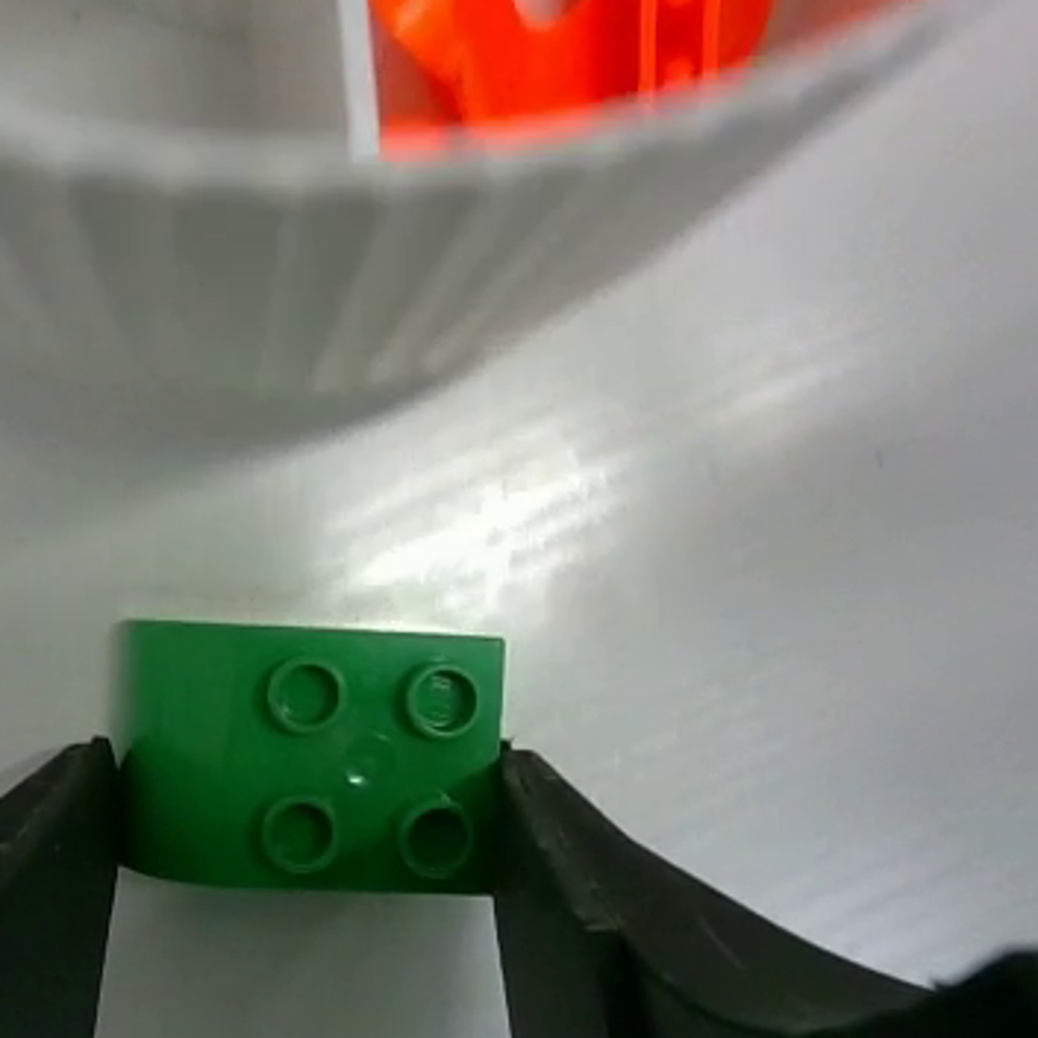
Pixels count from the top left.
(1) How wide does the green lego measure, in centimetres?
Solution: Approx. 3.1 centimeters
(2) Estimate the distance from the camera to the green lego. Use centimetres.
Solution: Approx. 13.9 centimeters
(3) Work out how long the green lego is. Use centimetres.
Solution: Approx. 4.5 centimeters
